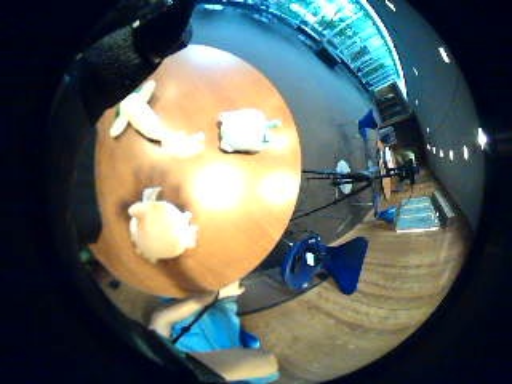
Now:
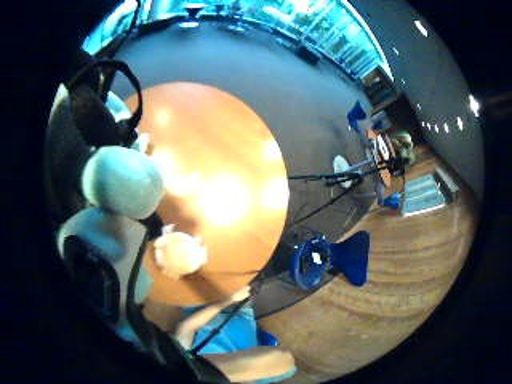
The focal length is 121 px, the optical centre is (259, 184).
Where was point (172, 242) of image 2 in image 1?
[153, 212]
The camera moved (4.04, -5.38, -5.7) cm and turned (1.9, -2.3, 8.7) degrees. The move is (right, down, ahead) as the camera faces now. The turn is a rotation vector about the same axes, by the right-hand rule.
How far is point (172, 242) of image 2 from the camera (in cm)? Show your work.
Same point in image 1: (153, 212)
Lens distortion: too large to triangulate
Depth: about 21.5 cm
